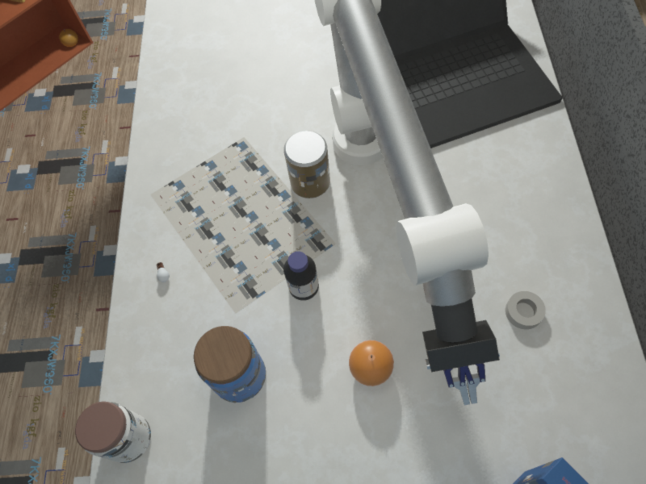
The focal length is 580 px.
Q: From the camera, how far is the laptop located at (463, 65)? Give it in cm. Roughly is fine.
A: Roughly 115 centimetres from the viewpoint.
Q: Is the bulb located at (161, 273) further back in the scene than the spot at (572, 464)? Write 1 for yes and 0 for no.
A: 1
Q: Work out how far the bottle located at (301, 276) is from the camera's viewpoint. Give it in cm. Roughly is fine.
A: The camera is 89 centimetres from the bottle located at (301, 276).
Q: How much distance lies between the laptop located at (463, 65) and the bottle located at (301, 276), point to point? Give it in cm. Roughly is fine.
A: Roughly 58 centimetres in a straight line.
